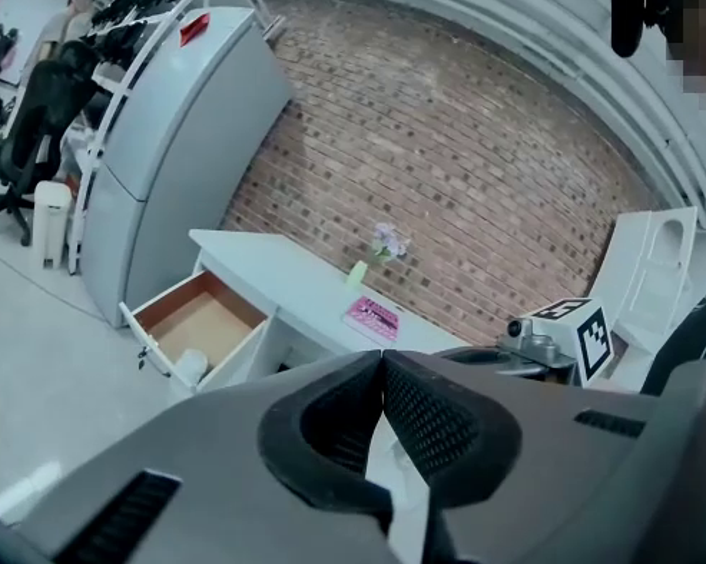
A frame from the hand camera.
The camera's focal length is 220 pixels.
Q: Give me the range from the camera to the drawer at (x=199, y=327). Don't use digits.
A: Sixty-seven centimetres.
Q: In this picture, how far from the camera is the surface at (x=350, y=109)? Don't use digits.
A: One hundred centimetres.
Q: I need to know which is nearer the camera, the surface at (x=458, y=324) or the surface at (x=468, y=351).
A: The surface at (x=468, y=351).
Q: From this vantage point, how far off is the surface at (x=257, y=341)? Don't use digits.
A: Sixty-seven centimetres.
Q: What's the depth to the surface at (x=489, y=252)? Don't use digits.
A: One hundred three centimetres.
Q: The surface at (x=206, y=234) and the surface at (x=527, y=195): which one is nearer to the camera?
A: The surface at (x=206, y=234).
